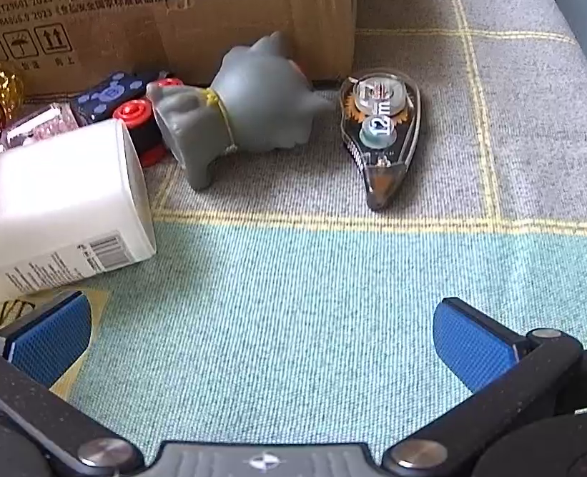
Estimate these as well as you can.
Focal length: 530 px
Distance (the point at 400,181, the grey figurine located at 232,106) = 8 cm
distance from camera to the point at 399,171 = 22 cm
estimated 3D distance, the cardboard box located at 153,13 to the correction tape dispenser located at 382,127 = 13 cm
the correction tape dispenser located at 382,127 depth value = 24 cm
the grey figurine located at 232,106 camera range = 22 cm
